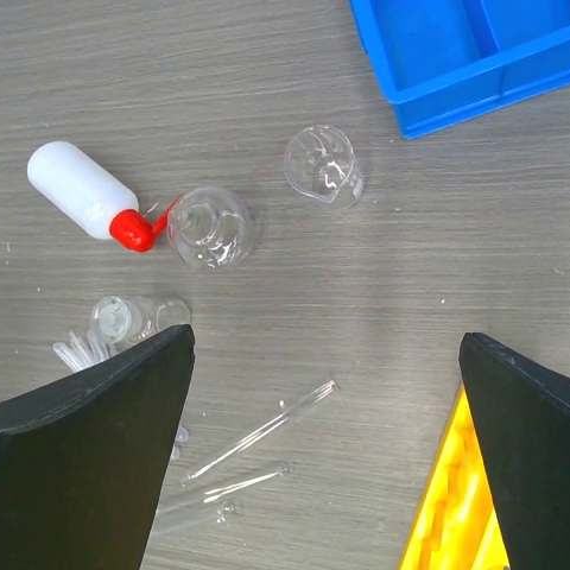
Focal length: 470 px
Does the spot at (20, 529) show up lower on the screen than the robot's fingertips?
yes
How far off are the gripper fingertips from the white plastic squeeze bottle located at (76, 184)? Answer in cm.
about 39 centimetres
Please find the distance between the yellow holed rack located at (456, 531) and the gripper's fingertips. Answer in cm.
about 28 centimetres
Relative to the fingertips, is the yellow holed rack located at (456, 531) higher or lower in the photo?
lower
